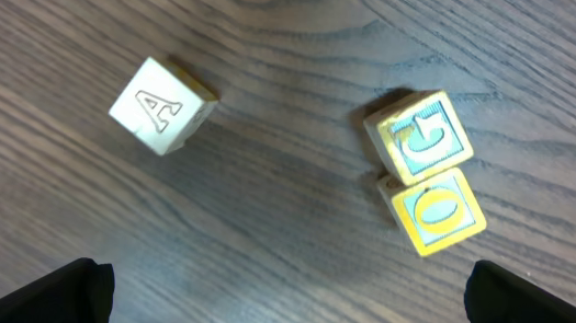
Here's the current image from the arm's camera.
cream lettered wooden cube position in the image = (161, 105)
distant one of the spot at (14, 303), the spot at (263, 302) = the spot at (263, 302)
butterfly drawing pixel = can't see any butterfly drawing
